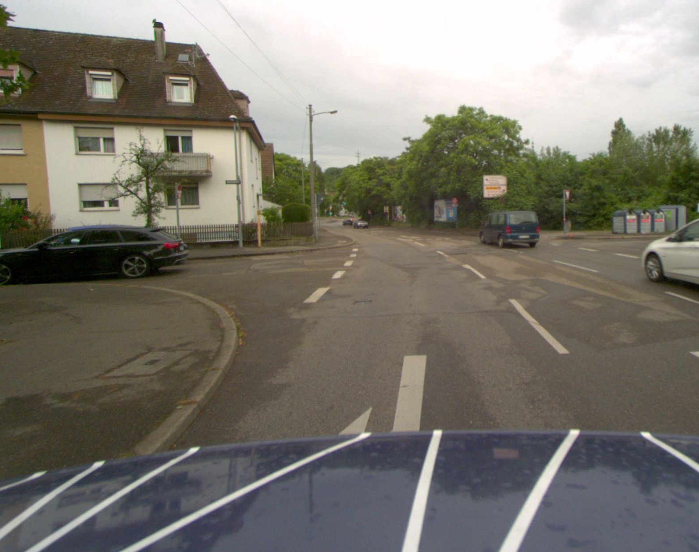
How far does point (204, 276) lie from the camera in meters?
13.5

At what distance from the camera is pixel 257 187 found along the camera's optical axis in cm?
2929

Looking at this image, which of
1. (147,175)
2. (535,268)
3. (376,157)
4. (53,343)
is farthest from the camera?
(376,157)

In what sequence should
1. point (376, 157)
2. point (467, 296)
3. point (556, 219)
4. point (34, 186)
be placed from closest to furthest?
point (467, 296) → point (34, 186) → point (556, 219) → point (376, 157)

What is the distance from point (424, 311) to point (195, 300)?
523 centimetres

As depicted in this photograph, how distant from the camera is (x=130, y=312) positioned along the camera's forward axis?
8247mm

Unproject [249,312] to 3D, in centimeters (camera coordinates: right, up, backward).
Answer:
(-173, -63, -839)

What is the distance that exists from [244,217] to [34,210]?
368 inches

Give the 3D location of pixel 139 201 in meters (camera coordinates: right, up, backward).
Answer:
(-10.50, 4.08, -23.97)

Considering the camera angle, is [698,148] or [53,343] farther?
[698,148]

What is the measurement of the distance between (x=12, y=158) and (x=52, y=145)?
5.55 feet

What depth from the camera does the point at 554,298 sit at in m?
7.60

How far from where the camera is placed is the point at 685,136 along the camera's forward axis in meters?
30.4

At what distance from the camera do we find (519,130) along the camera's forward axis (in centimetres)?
3068

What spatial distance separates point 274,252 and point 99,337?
1297 cm

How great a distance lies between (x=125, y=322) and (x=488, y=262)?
10.6 meters

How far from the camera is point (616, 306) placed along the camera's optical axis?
677 cm

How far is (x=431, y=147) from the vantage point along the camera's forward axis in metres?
33.3

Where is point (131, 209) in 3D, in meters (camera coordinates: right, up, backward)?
(-10.85, 3.67, -24.00)

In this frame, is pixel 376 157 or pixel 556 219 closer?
pixel 556 219

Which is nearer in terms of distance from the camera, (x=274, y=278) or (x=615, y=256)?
(x=274, y=278)

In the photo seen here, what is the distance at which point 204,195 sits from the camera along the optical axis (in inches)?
954

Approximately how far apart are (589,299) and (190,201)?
72.7 feet
